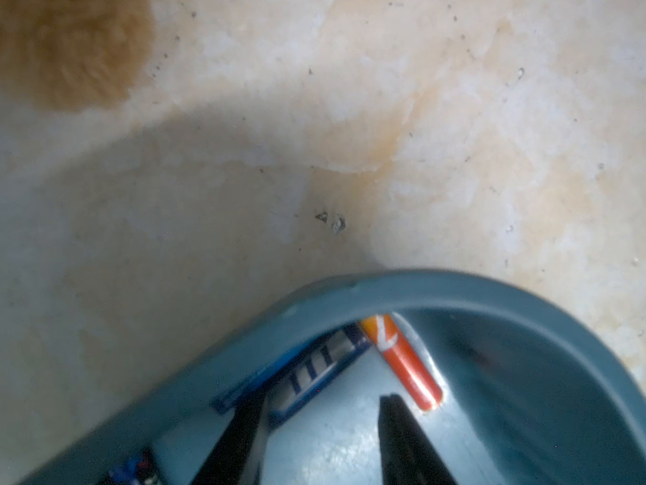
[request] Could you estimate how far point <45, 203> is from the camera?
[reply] 4.1 inches
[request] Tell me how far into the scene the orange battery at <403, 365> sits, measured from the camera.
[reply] 4.3 inches
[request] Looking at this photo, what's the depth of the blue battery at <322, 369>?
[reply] 4.2 inches
